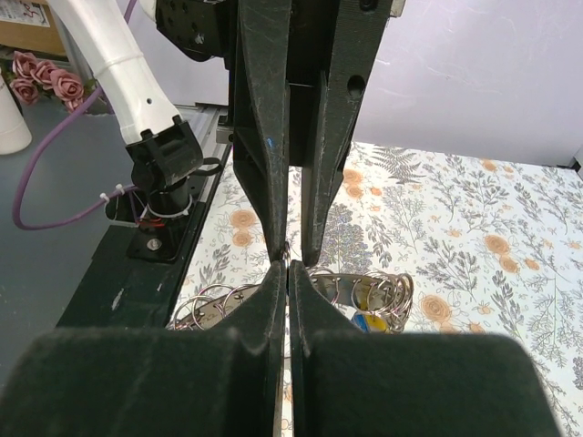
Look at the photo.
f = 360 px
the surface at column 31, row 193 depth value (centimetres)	55.6
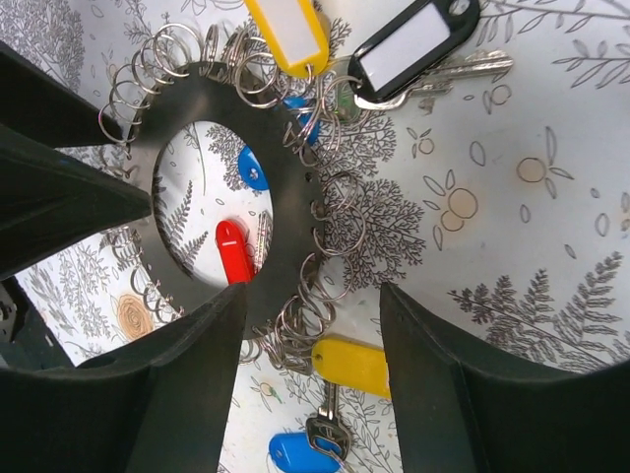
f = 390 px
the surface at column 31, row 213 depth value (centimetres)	14.6
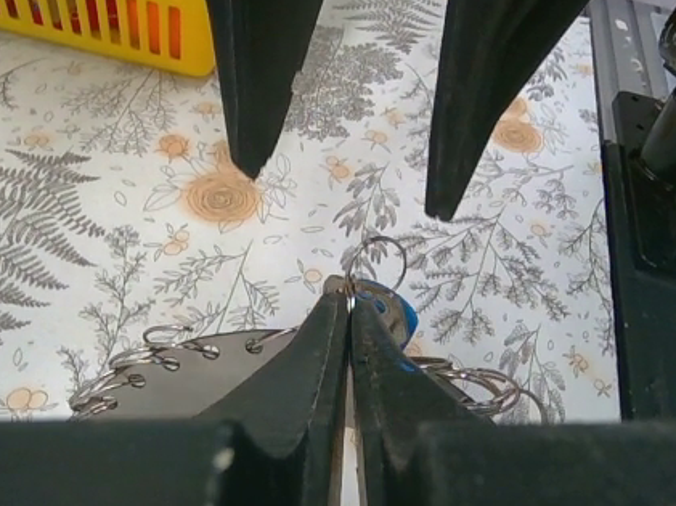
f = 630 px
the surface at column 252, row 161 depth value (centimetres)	15.9
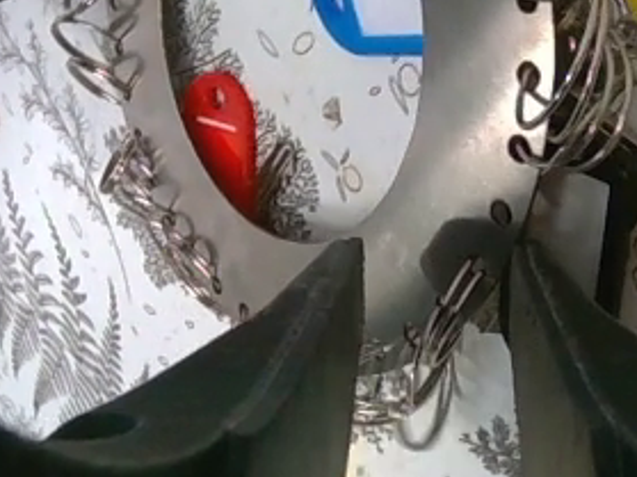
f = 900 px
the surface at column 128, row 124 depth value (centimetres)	24.2
